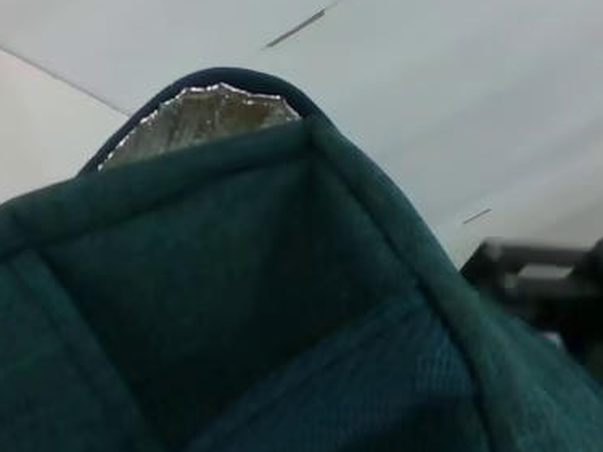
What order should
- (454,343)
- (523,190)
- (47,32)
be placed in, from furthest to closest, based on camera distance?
(523,190) → (47,32) → (454,343)

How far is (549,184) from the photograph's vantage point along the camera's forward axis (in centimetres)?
128.4

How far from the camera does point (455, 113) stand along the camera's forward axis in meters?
0.91

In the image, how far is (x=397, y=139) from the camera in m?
0.91

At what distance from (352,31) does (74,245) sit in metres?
0.54

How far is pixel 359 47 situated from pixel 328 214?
56.0cm

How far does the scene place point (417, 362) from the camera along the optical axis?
15.0 cm

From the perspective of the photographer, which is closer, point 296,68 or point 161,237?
point 161,237

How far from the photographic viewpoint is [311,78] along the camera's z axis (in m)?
0.72

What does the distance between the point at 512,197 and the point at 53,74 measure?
0.80m

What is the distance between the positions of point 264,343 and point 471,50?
660 mm

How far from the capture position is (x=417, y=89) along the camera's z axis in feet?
2.70

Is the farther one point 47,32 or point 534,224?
point 534,224

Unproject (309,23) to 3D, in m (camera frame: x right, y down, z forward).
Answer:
(0.005, -0.133, 0.652)

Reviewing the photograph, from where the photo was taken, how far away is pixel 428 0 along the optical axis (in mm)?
690

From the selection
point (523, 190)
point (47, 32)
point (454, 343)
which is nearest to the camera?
point (454, 343)

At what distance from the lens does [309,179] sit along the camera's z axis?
17.0cm

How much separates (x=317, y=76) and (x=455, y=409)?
1.937 ft

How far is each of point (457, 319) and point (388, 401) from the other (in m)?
0.02

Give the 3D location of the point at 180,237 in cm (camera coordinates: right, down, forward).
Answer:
(-2.1, 0.2, 17.0)

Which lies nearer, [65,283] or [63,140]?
[65,283]

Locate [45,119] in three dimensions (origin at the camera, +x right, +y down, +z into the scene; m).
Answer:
(-0.143, -0.059, 0.550)

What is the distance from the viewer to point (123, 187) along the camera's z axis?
0.561ft
